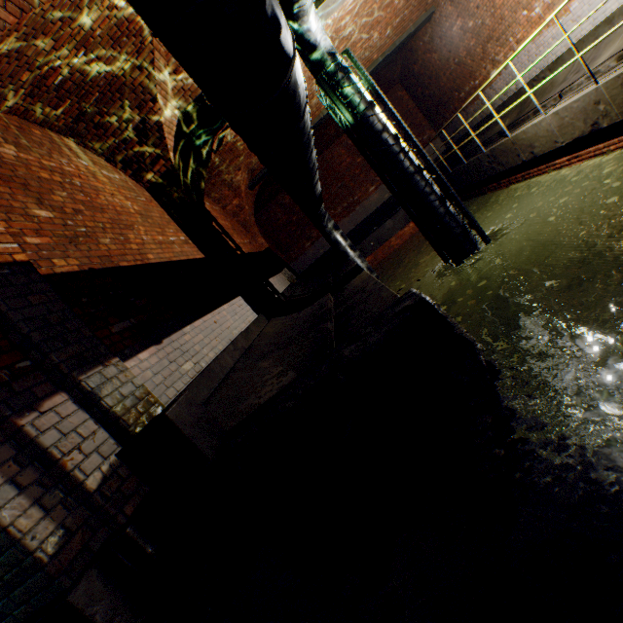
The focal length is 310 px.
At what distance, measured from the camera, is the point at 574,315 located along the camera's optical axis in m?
8.31

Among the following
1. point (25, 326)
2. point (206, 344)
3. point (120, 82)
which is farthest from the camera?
point (120, 82)

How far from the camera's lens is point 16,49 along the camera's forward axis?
3.29 metres

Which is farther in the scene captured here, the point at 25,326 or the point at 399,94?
the point at 399,94

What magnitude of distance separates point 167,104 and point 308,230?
11.1 meters

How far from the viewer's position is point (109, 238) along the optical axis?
3994 mm

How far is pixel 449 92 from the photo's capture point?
39.6 ft

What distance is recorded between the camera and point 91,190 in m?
4.43

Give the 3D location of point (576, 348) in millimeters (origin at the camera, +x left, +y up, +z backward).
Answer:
(-6570, -928, -7715)

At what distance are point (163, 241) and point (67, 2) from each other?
286cm

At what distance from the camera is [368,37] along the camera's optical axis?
9.12 meters

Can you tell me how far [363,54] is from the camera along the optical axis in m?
9.59

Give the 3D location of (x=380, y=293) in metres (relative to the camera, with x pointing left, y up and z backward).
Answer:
(-0.84, 0.22, -3.83)

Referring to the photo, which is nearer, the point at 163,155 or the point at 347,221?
the point at 163,155

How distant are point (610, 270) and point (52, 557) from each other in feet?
36.0

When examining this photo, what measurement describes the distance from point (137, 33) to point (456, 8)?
9.71 meters

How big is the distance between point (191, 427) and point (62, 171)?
13.6 ft

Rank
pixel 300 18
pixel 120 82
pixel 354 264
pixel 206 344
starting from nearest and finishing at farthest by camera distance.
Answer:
pixel 206 344
pixel 120 82
pixel 300 18
pixel 354 264

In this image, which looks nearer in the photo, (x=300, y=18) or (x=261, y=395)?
(x=261, y=395)

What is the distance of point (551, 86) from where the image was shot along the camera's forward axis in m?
7.70

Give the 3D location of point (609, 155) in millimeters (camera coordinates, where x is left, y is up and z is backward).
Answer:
(-5403, 2829, -5641)

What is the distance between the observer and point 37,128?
4.34 metres

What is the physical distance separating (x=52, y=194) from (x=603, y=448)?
16.5 ft
